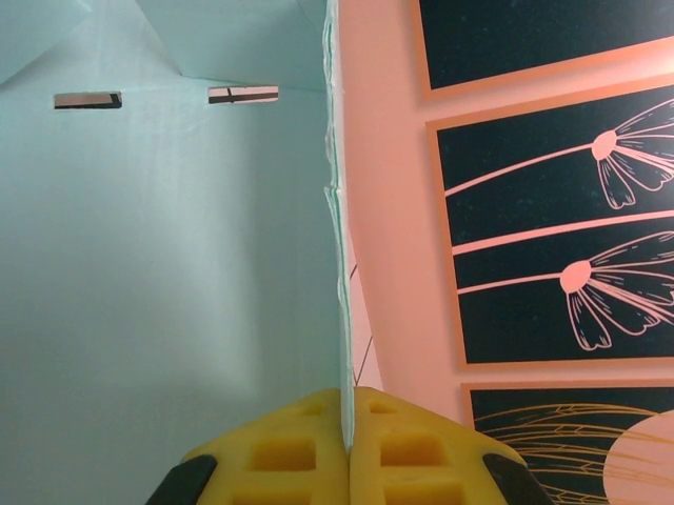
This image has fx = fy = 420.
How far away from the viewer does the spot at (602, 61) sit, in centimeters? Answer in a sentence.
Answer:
The depth of the spot at (602, 61) is 40 centimeters.
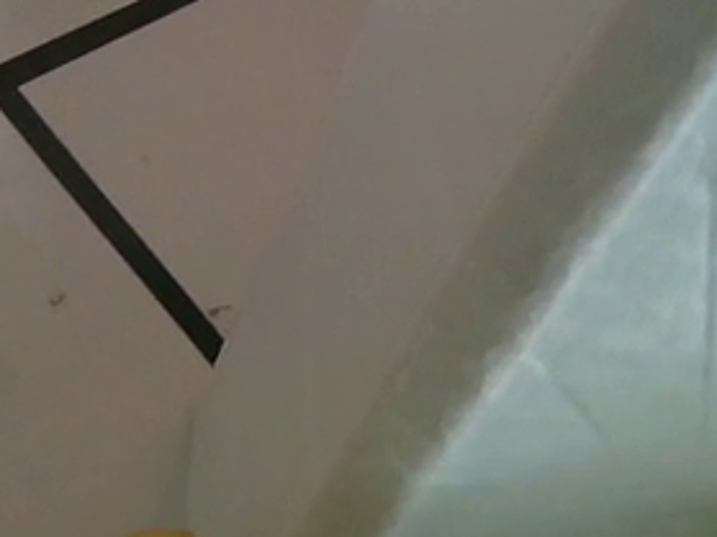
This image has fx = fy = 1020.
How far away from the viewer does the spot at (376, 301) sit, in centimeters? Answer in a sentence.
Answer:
The depth of the spot at (376, 301) is 8 centimeters.
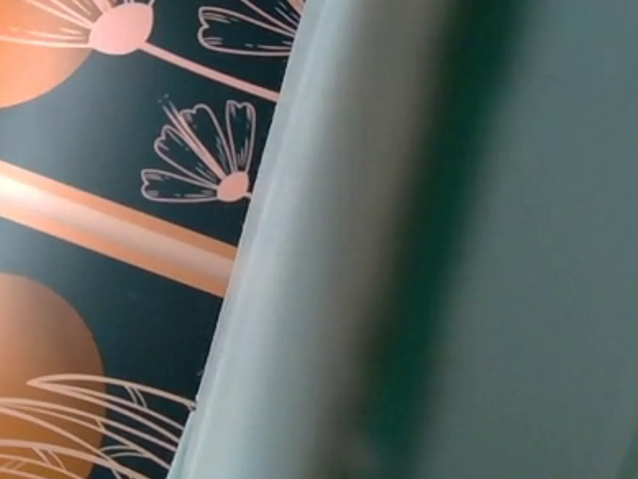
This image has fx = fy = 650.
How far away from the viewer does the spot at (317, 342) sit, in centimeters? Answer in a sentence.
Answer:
The depth of the spot at (317, 342) is 6 centimeters.
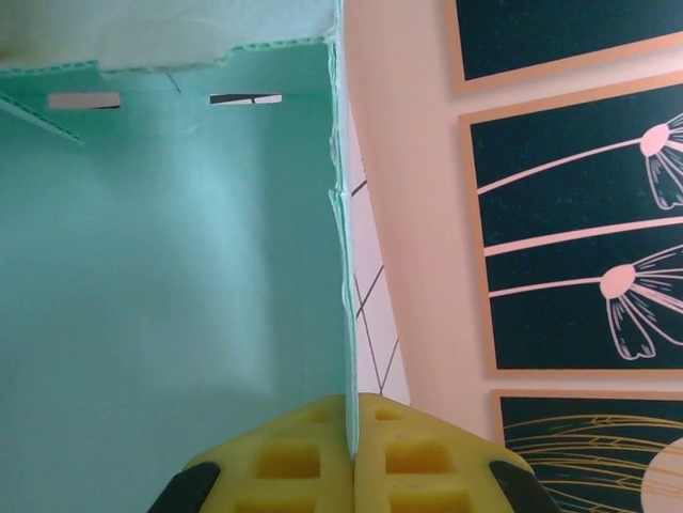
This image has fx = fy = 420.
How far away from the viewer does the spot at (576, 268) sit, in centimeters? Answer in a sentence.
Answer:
The depth of the spot at (576, 268) is 46 centimeters.
